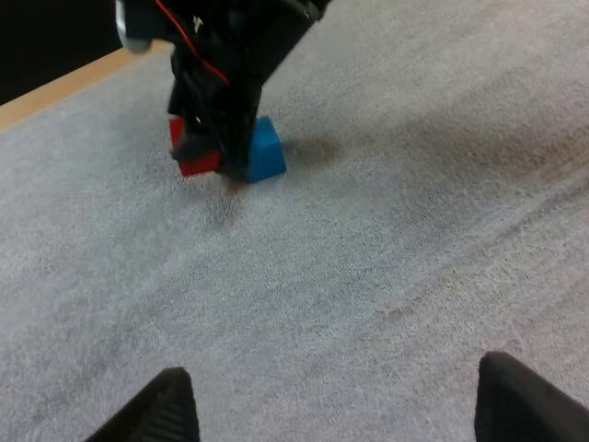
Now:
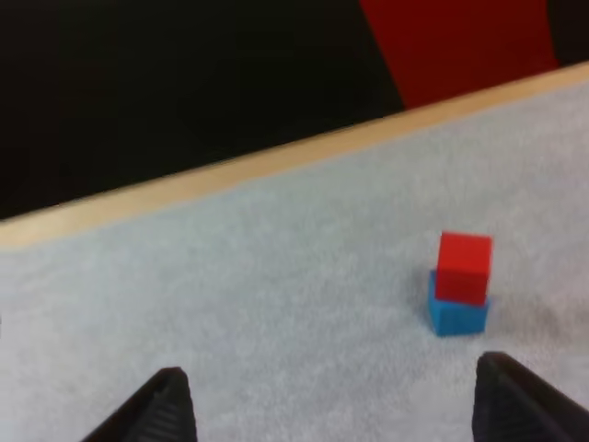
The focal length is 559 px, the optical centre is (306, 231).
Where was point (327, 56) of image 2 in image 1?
out of view
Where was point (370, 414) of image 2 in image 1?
[204, 252]
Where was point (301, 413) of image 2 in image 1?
[145, 267]
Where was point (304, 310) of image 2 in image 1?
[136, 186]
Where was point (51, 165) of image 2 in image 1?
out of view
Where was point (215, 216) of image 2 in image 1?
[39, 126]
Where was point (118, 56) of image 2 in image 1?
out of view
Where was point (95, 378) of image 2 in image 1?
out of view
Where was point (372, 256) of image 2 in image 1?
hidden
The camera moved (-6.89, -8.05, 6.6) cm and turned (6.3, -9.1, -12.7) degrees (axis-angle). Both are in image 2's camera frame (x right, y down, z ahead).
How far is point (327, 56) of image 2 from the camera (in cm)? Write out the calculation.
Match in image 1: out of view, so can't triangulate
Estimated depth ≈ 87.3 cm
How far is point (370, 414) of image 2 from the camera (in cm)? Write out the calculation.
Match in image 1: (204, 252)
Lens distortion: small
With the camera's turn undone = (204, 252) rotated by (-6.3, 9.1, 12.7) degrees = (284, 300)
Parallax in y = 300 − 414 = -114 px
Pixels from centre = 300 − 231 = 69 px
Depth = (focal length × move down − pixels from centre × move ahead) / parallax = (559 × (-8.05) − 69 × 6.6) / (-114) = (-4499.95 − 455.4) / (-114) = -4955.35 / (-114) = 43.5 cm
